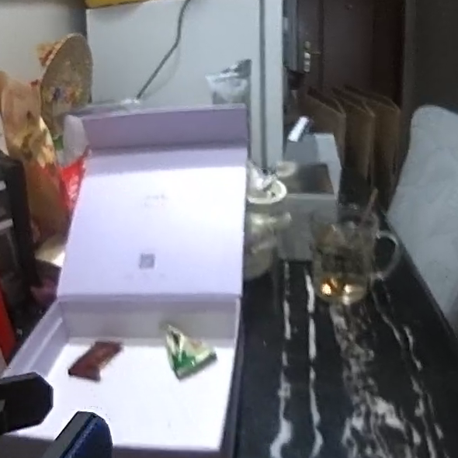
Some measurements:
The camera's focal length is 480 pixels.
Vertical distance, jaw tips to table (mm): 227
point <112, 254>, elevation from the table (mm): 92
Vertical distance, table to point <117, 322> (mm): 27
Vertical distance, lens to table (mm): 320
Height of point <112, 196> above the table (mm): 142
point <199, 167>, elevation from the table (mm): 167
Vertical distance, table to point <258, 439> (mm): 0
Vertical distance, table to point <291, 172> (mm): 138
